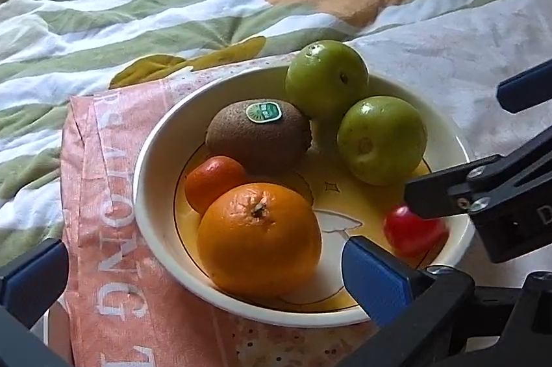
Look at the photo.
**Turn the photo upside down with a half-turn. Is the kiwi then to the right or left of the red tomato near (410, 235)?**
Right.

**Treating the picture as a map oriented with south at the top, which is further south: the kiwi or the red tomato near (410, 235)?**
The kiwi.

**From the camera's view, a person staring at the orange near (259, 238) hears 'look at the red tomato near (410, 235)'. Which way do they turn, left or right?**
Right.

